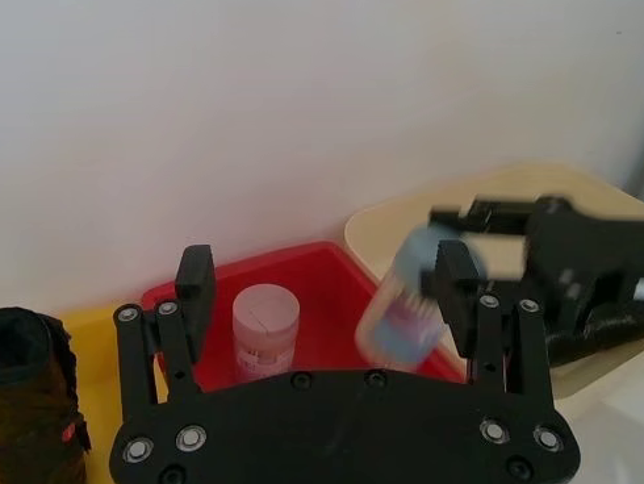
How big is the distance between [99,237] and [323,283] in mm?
216

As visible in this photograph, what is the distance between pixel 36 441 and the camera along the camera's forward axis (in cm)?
26.6

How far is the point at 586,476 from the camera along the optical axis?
40.9 cm

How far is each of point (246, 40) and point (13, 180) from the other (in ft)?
0.567

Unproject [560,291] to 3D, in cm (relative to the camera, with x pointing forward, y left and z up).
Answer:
(22.5, -10.3, -2.1)

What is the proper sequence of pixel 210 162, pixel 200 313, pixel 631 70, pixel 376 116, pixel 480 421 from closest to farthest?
pixel 480 421 < pixel 200 313 < pixel 210 162 < pixel 376 116 < pixel 631 70

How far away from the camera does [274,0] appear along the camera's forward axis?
34.1 cm

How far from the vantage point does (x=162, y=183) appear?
1.208 feet

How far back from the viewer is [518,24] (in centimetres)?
50.2

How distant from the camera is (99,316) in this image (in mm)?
387

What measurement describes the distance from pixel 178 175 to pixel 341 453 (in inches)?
12.08

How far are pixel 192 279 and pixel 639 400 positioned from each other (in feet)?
1.574

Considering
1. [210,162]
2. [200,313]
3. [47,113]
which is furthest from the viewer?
[210,162]

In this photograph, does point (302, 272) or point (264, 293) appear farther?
point (302, 272)

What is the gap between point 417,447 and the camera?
10.1cm

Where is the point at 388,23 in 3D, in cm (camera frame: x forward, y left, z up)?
(41.0, -5.4, 17.7)

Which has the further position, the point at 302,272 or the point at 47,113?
the point at 302,272

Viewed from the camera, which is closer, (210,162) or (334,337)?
(210,162)

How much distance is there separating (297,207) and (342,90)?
4.41 inches

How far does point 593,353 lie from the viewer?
1.618 ft

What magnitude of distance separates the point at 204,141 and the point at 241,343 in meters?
0.153

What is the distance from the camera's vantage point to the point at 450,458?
0.325ft

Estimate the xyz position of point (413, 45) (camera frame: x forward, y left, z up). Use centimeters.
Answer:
(44.0, -7.9, 17.0)
